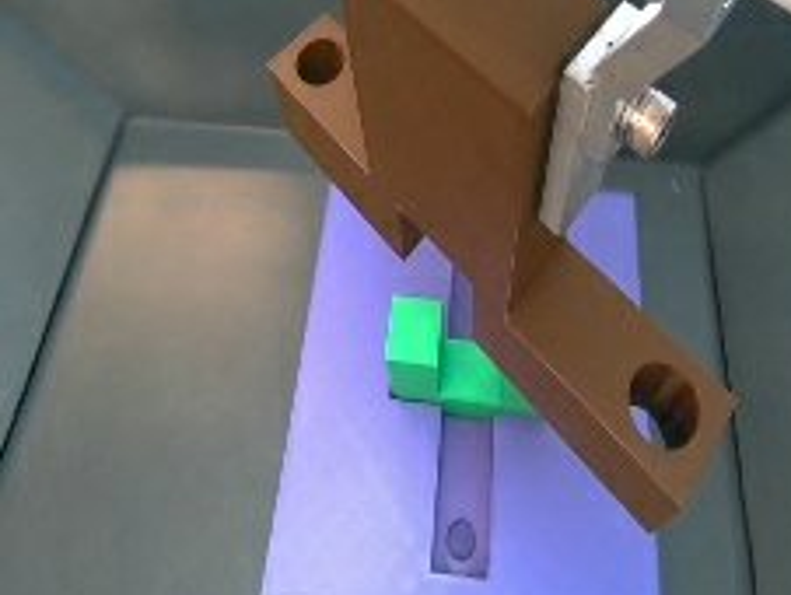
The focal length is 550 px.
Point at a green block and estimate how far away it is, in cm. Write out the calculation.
Pixel: (414, 323)
Endpoints: (386, 348), (438, 350)
Apparent span = √((438 - 386)² + (350 - 348)²) = 52 px
Actual span ≈ 3.0 cm
Depth = focal length × actual span / apparent span = 550 × 3.0 / 52 = 31.7 cm
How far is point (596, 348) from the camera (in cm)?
16.1
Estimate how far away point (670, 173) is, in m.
0.477
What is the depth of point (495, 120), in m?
0.115
